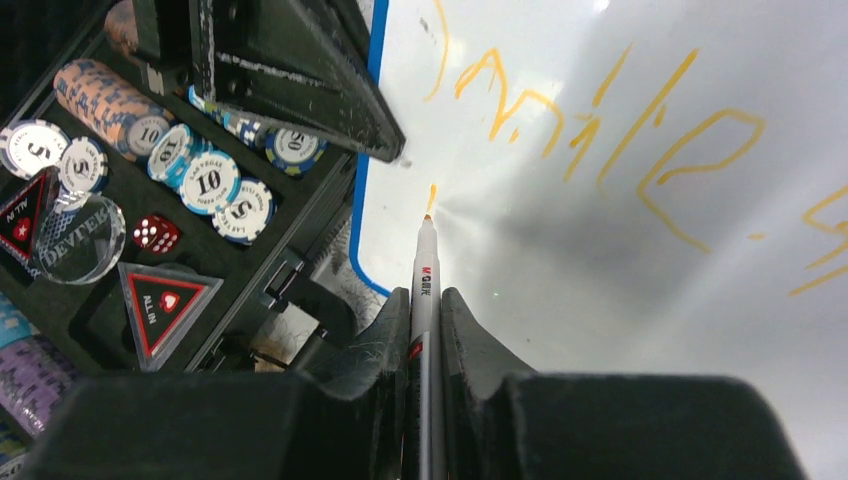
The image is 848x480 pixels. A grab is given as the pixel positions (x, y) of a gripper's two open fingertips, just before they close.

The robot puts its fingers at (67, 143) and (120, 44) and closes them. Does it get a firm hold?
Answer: No

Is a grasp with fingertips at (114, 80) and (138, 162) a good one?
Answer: No

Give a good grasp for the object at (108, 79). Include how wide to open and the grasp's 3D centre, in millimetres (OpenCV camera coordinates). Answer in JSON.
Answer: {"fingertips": [[89, 145], [146, 77]], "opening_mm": 57, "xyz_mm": [-200, -86, 276]}

